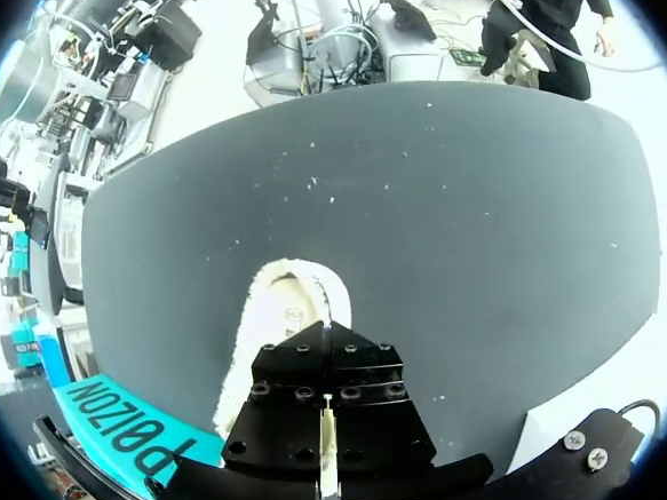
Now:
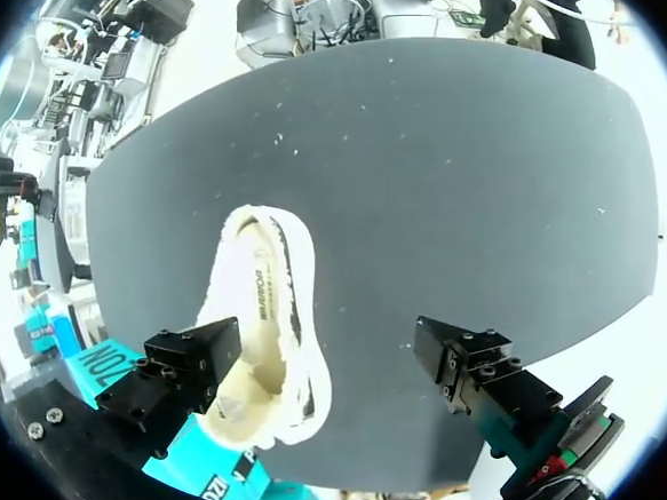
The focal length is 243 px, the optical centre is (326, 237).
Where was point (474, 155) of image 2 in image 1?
[506, 202]
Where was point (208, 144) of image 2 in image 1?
[227, 180]
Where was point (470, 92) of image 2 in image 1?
[500, 137]
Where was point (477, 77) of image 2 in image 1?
[505, 122]
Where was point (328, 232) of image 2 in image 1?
[365, 285]
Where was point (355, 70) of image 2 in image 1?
[391, 111]
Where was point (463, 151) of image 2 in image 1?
[497, 199]
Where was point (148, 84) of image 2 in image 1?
[151, 110]
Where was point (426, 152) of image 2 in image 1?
[463, 201]
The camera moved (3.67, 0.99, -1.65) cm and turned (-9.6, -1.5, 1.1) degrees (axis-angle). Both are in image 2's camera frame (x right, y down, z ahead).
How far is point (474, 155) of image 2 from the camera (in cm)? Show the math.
Same point in image 1: (506, 202)
Lens distortion: too large to triangulate
Estimated depth ~ 18.0 cm
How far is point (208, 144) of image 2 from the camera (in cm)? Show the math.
Same point in image 1: (227, 180)
Lens distortion: too large to triangulate
Estimated depth ~ 24.5 cm
